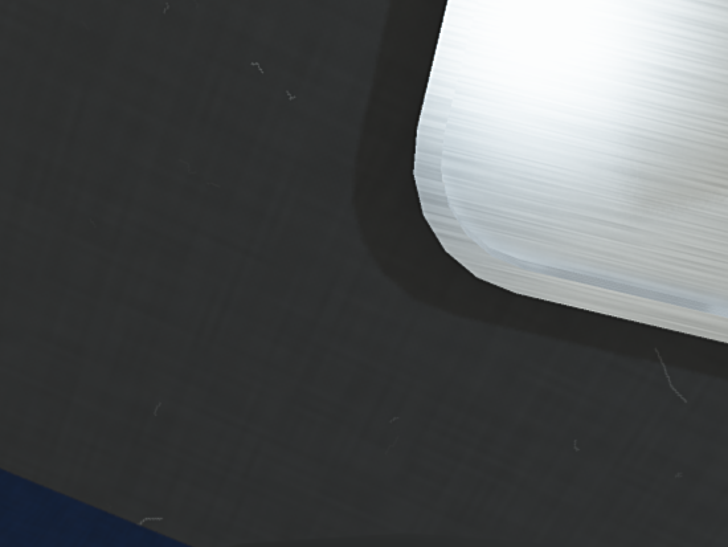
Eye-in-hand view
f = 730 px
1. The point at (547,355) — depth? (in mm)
Roughly 201 mm from the viewpoint.
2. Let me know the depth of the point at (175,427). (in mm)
It's roughly 217 mm from the lens.
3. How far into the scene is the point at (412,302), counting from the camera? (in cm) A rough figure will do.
It's roughly 20 cm from the lens.
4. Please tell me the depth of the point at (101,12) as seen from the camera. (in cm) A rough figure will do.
The camera is 18 cm from the point at (101,12).
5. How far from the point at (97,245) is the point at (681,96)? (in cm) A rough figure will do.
16 cm
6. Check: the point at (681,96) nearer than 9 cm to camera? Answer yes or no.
No
